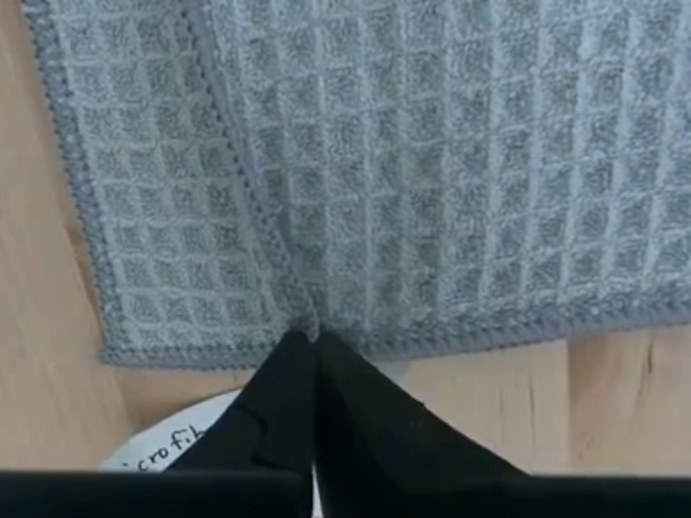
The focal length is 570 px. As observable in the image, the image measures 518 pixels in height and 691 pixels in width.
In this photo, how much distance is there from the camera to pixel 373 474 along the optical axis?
0.227 feet

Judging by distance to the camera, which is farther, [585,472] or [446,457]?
[585,472]

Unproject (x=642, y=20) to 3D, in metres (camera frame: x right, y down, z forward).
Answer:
(0.046, -0.037, 0.096)

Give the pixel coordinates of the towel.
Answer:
(501, 131)

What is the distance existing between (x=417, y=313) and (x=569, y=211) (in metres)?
0.033

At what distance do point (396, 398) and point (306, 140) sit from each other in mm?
49

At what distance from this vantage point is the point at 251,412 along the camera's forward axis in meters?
0.071

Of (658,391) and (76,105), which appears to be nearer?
(76,105)

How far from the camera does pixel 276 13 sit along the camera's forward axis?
0.095 meters

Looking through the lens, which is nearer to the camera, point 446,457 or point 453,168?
point 446,457

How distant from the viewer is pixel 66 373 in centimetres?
12.5

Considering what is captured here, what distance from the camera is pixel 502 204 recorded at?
10.6 centimetres

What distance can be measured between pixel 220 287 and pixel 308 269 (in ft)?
0.061

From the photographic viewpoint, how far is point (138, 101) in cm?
10.2

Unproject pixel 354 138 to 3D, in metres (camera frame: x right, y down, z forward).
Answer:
(0.001, -0.021, 0.102)

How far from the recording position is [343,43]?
0.317ft

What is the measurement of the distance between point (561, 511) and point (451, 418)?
9.2 centimetres

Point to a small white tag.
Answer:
(174, 449)

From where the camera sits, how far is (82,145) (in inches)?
4.14
